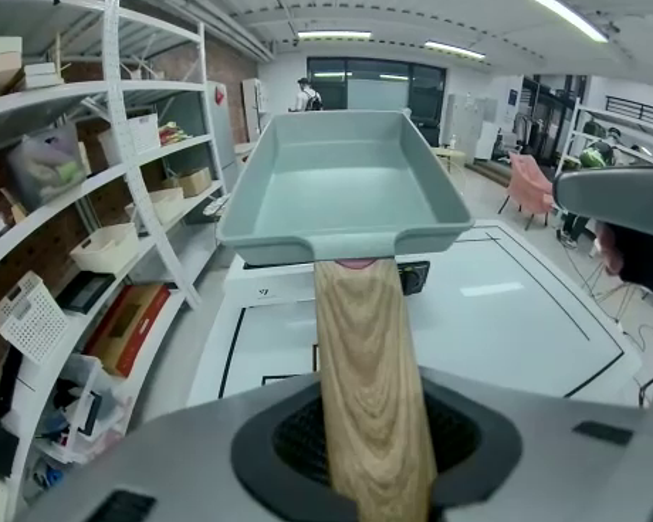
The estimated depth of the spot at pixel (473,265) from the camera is 42.4 centimeters.
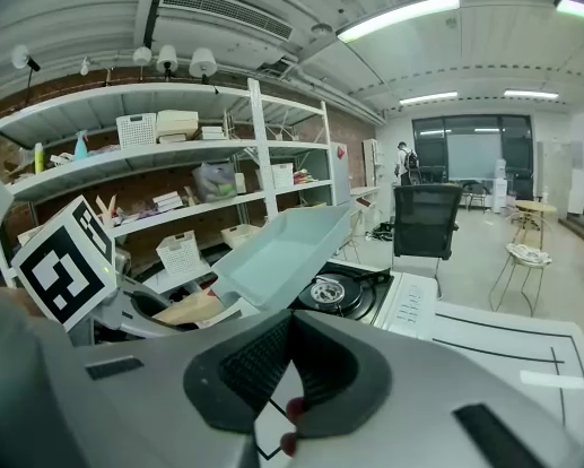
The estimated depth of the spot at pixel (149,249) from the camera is 134.7 centimeters.
